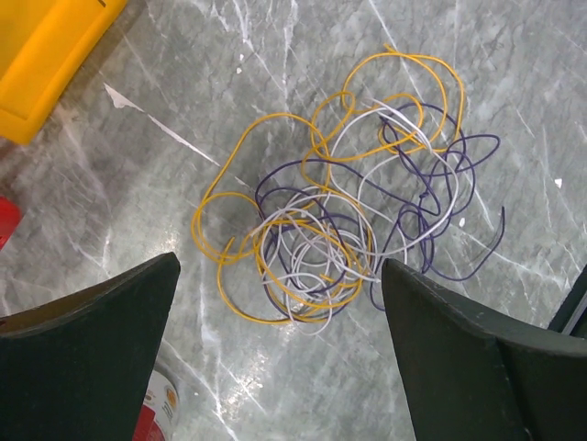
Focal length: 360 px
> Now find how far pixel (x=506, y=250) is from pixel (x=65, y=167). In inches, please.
14.6 in
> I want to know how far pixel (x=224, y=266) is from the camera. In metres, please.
0.280 m
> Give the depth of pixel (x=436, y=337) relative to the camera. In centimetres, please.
9.4 cm
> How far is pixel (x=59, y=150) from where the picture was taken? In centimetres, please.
25.6 cm
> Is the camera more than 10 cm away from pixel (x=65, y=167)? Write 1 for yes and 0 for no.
1
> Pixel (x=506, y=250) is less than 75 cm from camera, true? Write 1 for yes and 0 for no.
1
